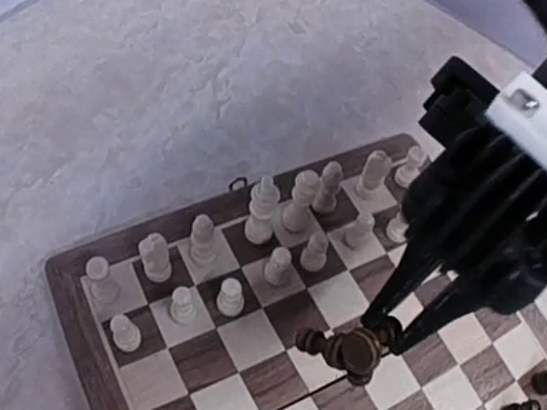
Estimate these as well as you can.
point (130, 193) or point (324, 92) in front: point (130, 193)
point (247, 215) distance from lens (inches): 13.1
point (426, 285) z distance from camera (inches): 12.5
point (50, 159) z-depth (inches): 14.6
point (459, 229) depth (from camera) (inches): 3.7
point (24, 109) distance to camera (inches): 15.6
